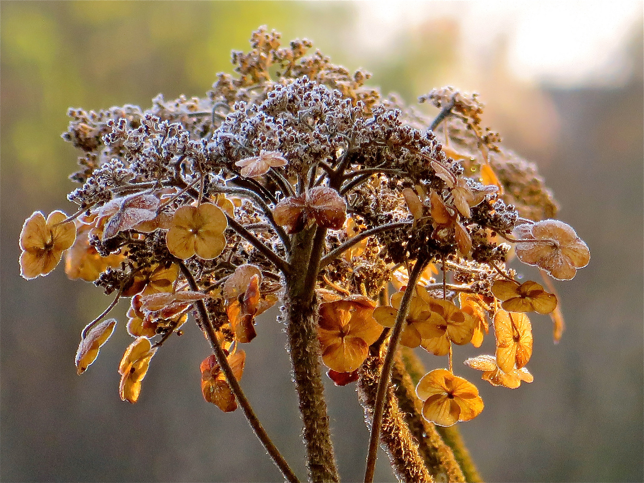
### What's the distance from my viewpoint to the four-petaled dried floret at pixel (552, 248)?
approx. 9.1 in

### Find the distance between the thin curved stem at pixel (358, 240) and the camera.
approx. 10.0 in

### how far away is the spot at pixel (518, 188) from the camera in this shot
approx. 14.3 in

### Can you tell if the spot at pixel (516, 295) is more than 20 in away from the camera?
no

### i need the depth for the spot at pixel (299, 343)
approx. 9.9 in

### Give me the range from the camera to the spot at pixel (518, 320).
approx. 11.1 in

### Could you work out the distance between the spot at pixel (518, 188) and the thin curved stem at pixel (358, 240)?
approx. 5.7 in

